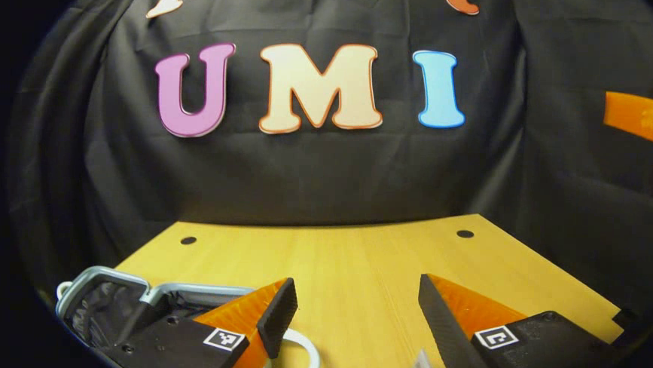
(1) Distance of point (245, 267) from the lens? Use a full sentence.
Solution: Point (245, 267) has a depth from the camera of 491 mm.
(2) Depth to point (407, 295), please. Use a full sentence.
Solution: The camera is separated from point (407, 295) by 375 mm.
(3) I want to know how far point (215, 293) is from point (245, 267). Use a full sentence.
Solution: The vector from point (215, 293) to point (245, 267) has a length of 144 mm.
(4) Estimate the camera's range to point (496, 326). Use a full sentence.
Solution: The camera depth at point (496, 326) is 65 mm.
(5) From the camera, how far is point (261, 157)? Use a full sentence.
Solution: The distance from the camera to point (261, 157) comes out to 708 mm.
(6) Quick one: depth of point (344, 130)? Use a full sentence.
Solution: Relative to the camera, point (344, 130) sits at a depth of 670 mm.
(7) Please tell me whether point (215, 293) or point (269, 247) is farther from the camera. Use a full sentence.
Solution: Looking at point (215, 293) and point (269, 247), the one further back is point (269, 247).
